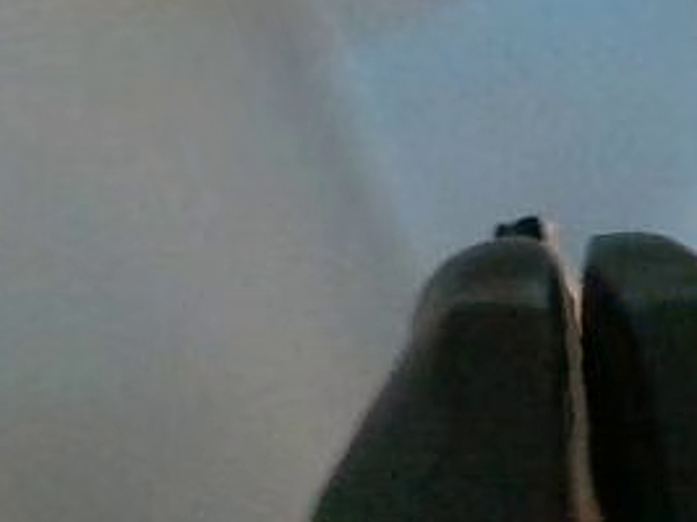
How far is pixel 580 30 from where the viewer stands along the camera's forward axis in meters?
0.312

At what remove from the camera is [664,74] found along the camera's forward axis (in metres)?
0.310

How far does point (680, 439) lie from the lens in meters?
0.064

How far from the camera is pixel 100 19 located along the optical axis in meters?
0.229

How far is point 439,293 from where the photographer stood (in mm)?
82

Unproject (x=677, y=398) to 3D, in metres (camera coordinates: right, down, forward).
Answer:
(0.021, 0.009, 0.066)

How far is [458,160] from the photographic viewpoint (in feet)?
1.082

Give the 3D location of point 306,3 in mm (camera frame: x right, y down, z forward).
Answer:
(-13, -79, 325)

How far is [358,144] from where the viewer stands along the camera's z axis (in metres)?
0.332

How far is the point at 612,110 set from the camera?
316 millimetres

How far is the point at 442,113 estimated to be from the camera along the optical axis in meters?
0.327
